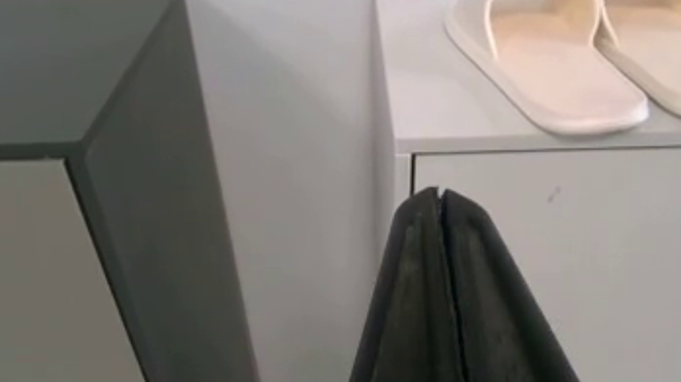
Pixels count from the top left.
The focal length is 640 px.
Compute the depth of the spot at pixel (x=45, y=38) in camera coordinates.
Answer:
The spot at pixel (x=45, y=38) sits about 42.7 centimeters away.
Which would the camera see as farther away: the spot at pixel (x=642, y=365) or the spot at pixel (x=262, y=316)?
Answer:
That would be the spot at pixel (x=262, y=316).
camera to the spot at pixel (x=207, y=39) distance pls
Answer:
It's 53.7 centimeters away.
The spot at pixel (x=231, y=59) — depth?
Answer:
Looks like 54.4 centimeters.
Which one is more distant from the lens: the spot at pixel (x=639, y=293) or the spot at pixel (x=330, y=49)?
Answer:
My answer is the spot at pixel (x=330, y=49).
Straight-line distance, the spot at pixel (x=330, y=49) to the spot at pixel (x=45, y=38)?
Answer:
I get 21.1 centimeters.
